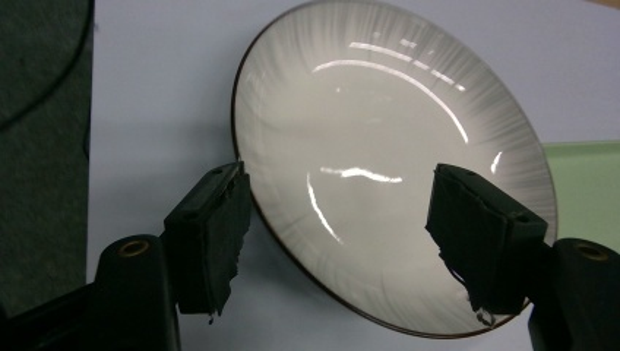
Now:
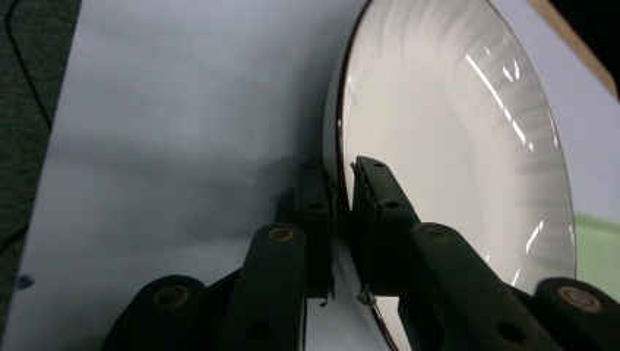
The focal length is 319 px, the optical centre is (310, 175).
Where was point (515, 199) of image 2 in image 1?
[485, 150]
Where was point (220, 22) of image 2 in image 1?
[178, 102]
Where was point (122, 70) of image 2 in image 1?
[121, 154]
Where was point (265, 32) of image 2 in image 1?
[212, 97]
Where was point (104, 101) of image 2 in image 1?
[115, 175]
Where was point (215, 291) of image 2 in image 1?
on the gripper
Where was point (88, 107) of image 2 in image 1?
[106, 182]
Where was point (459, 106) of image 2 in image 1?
[404, 89]
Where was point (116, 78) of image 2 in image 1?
[119, 160]
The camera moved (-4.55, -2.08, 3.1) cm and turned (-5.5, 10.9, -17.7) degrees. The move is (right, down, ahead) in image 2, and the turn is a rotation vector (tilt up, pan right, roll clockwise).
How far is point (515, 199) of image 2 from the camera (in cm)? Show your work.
Match in image 1: (485, 150)
Lens distortion: small
With the camera's turn undone = (485, 150) rotated by (5.5, -10.9, 17.7) degrees = (418, 164)
Disparity in x = 418 - 515 = -97 px
Pixels from centre = 418 - 310 = 108 px
Depth = (focal length · move right - pixels from centre · move ahead) / disparity = (319 · (-4.55) - 108 · 3.1) / (-97) = (-1451.45 - 334.8) / (-97) = -1786.25 / (-97) = 18.4 cm
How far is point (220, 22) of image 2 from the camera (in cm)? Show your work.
Match in image 1: (178, 102)
Lens distortion: small
With the camera's turn undone = (178, 102) rotated by (5.5, -10.9, 17.7) degrees = (133, 8)
Disparity in x = 133 - 220 = -87 px
Pixels from centre = 133 - 310 = -177 px
Depth = (focal length · move right - pixels from centre · move ahead) / disparity = (319 · (-4.55) - (-177) · 3.1) / (-87) = (-1451.45 - (-548.7)) / (-87) = -902.75 / (-87) = 10.4 cm
